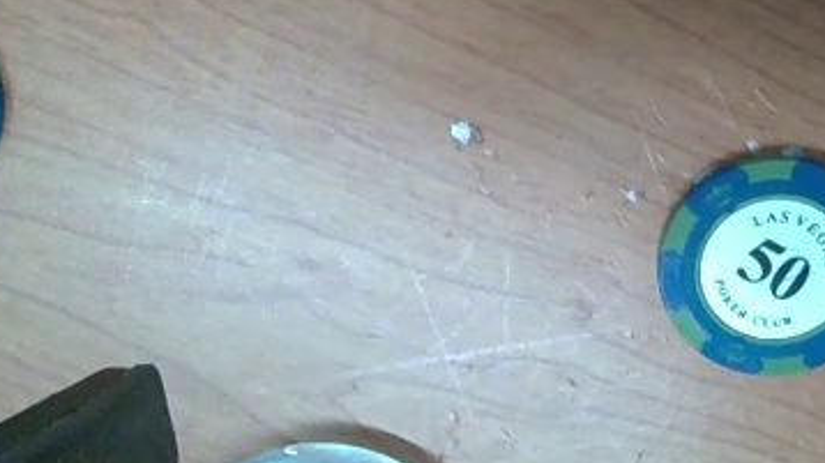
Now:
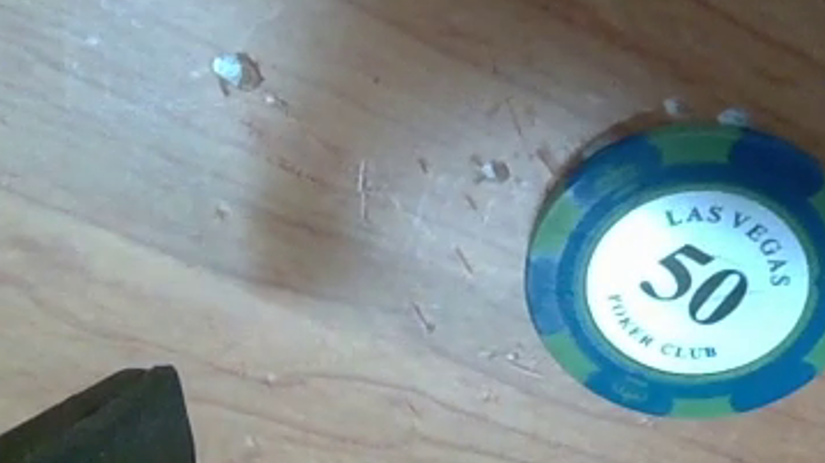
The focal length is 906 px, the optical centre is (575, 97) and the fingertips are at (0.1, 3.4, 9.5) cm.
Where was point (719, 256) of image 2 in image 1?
[789, 247]
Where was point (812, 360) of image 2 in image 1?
out of view
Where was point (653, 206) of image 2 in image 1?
[743, 212]
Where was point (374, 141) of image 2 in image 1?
[555, 179]
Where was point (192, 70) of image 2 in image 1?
[436, 134]
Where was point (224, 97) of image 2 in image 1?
[457, 152]
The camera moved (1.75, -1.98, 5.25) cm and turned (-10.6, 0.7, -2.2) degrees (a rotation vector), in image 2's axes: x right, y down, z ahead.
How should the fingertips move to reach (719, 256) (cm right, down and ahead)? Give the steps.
Same point in image 1: (789, 247)
Lens distortion: small
Without the rotation = (789, 247) rotated by (10.6, -0.7, 2.2) degrees = (772, 86)
Shift in y = 86 - 256 = -170 px
Pixels from centre = 86 - 97 = -11 px
Depth = (focal length * move down - pixels from centre * move ahead) / shift = (906 * (-1.98) - (-11) * 5.25) / (-170) = (-1793.88 - (-57.75)) / (-170) = -1736.13 / (-170) = 10.2 cm
Right of the camera = (x - centre x) * depth / focal length = (719 - 575) * 10.2 / 906 = 1.6 cm
Down from the camera = (y - centre y) * depth / focal length = (256 - 97) * 10.2 / 906 = 1.8 cm
Offset = (right, down, depth) - fingertips = (1.6, 1.8, 10.2) - (0.1, 3.4, 9.5) = (1.5, -1.6, 0.7) cm
Between the fingers? maybe
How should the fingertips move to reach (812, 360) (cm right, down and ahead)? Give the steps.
Same point in image 1: out of view, so can't triangulate
Depth by eye ≈ 10.8 cm
Right of the camera = (x - centre x) * depth / focal length = (812 - 575) * 10.8 / 906 = 2.8 cm
Down from the camera = (y - centre y) * depth / focal length = (360 - 97) * 10.8 / 906 = 3.1 cm
Offset = (right, down, depth) - fingertips = (2.8, 3.1, 10.8) - (0.1, 3.4, 9.5) = (2.7, -0.3, 1.3) cm
Between the fingers? maybe
